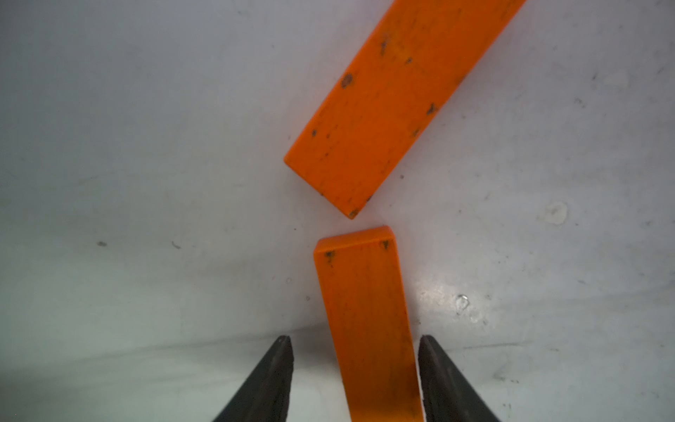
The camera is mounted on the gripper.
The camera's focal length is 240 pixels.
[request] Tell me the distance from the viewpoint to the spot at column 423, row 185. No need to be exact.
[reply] The estimated depth of the spot at column 423, row 185 from the camera is 9 centimeters.
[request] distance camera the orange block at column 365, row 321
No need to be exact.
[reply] In camera coordinates, the orange block at column 365, row 321 has a depth of 8 centimeters.
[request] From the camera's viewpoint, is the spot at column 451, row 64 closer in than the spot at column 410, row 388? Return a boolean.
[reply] True
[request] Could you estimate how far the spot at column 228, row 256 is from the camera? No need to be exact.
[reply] Measured from the camera, the spot at column 228, row 256 is 9 centimeters away.
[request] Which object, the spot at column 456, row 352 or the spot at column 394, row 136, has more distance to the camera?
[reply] Of the pair the spot at column 456, row 352 and the spot at column 394, row 136, the one farther out is the spot at column 456, row 352.
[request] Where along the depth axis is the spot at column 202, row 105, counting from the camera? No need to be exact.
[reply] The spot at column 202, row 105 is at a depth of 8 centimeters.
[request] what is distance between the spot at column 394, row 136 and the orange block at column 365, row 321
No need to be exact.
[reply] From the spot at column 394, row 136 to the orange block at column 365, row 321 it is 6 centimeters.
